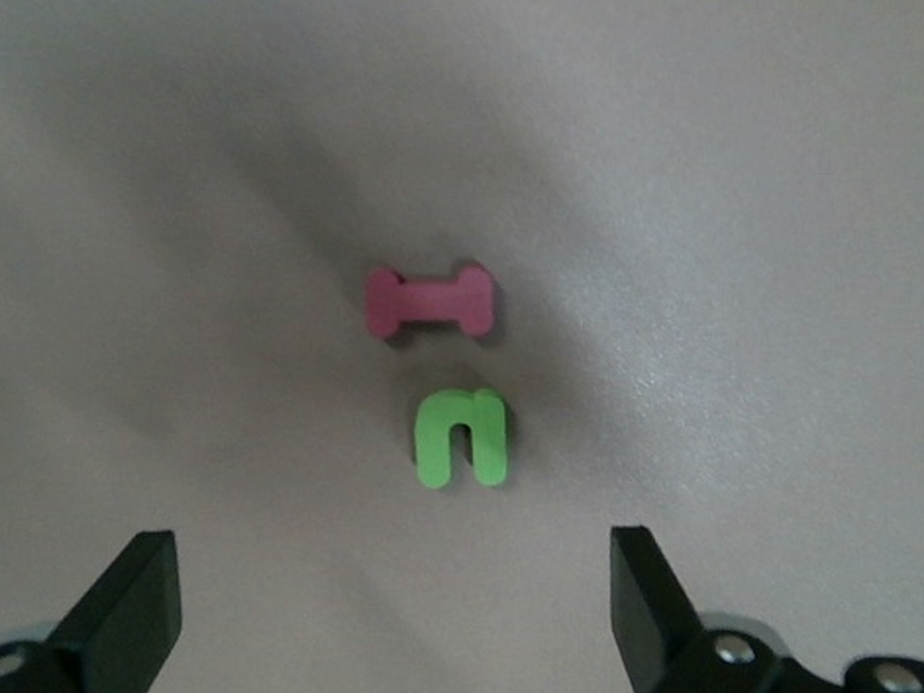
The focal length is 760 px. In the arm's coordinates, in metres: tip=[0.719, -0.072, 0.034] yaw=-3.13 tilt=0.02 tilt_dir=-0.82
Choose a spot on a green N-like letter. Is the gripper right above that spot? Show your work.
Green N-like letter: pixel (477, 409)
Spot straight below the gripper: (405, 473)
Error right in the image ~ 0.019 m
Error up in the image ~ 0.020 m
Image right, in the arm's axes = (cos(yaw), sin(yaw)) = (cos(-3.13), sin(-3.13)) = (-1.000, -0.012)
Image up, in the arm's axes = (-sin(yaw), cos(yaw)) = (0.012, -1.000)
Move = error right * image right + error up * image up = 0.019 * (-1.000, -0.012) + 0.020 * (0.012, -1.000) = (-0.019, -0.020) m
New position = tip + move = (0.719, -0.072) + (-0.019, -0.020) = (0.700, -0.092) m
Length of the move = sqrt((-0.019)**2 + (-0.020)**2) = 0.028 m
Lined up (within 0.02 m)? 0.028 >= 0.02, so no
